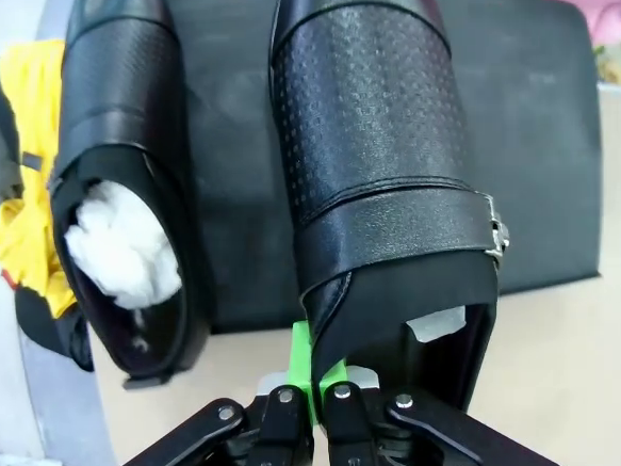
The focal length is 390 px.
How far off is the black stand at (527, 138) from whoever took this picture? Answer in cm.
26.5

How far into the scene is the paper-stuffed shoe at (124, 159), counting from the camera? Answer in cm.
15.9

Would you say the buckled shoe at (378, 159) lies more than 28 cm from where the camera is? (yes/no)
no

Which of these two is further from the camera: the spot at pixel (340, 70), the spot at pixel (149, 54)?
spot at pixel (149, 54)

depth from camera for the spot at pixel (593, 103)
Answer in cm.
26.2

